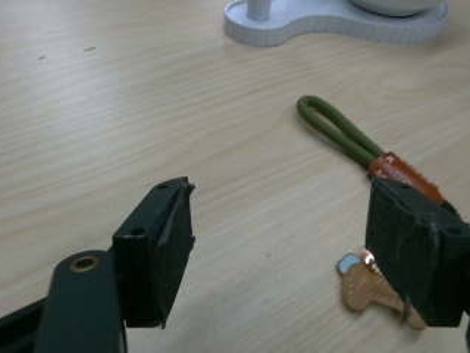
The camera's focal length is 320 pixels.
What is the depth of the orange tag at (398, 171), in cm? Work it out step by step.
True span ≈ 3.5 cm
Edge pixels: (373, 161), (435, 186)
Span in the image = √((435 - 373)² + (186 - 161)²) = 67 px
Depth = focal length × true span / span in the image = 320 × 3.5 / 67 = 16.7 cm
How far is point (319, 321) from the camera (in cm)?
13.2
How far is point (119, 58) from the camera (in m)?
0.237
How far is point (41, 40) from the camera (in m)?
0.242
